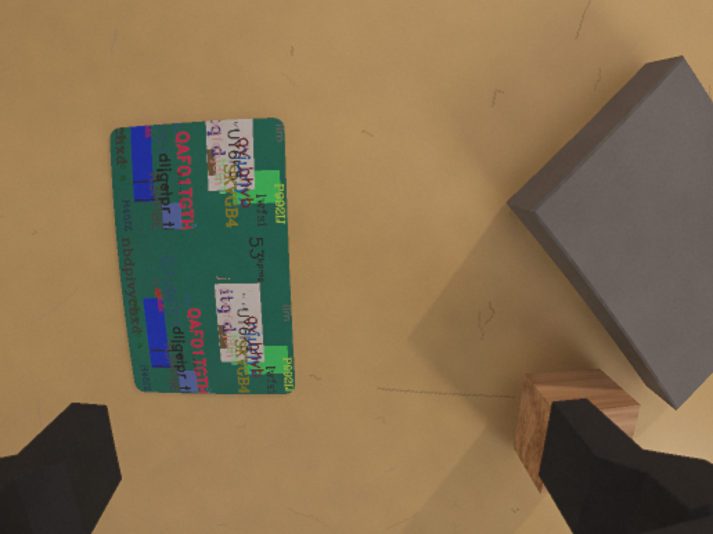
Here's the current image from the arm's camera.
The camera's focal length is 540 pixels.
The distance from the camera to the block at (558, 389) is 15.9 centimeters.
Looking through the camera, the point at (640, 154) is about 13.4 centimeters away.
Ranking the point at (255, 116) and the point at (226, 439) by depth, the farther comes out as the point at (226, 439).
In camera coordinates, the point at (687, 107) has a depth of 13.2 centimeters.
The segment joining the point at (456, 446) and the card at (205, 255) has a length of 10.5 centimeters.
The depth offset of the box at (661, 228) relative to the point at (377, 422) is -3.3 centimeters.
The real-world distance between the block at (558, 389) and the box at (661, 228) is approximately 5.9 centimeters.
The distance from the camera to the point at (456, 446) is 17.7 centimeters.
